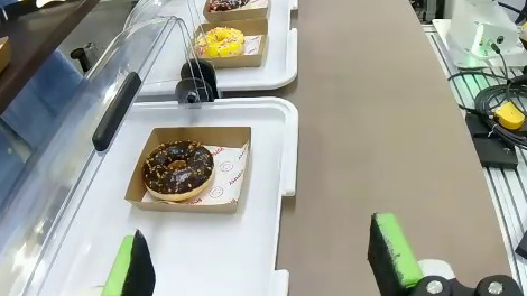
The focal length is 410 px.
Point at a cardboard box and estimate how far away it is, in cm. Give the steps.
Pixel: (229, 137)
Endpoints: (135, 167), (245, 170)
Span in the image = √((245 − 135)² + (170 − 167)²) = 110 px
Physical span ≈ 14.3 cm
Depth = focal length × physical span ÷ span in the image = 410 × 14.3 ÷ 110 = 53.3 cm
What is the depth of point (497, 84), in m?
0.779
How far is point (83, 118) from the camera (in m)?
0.382
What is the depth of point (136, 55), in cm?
42.7
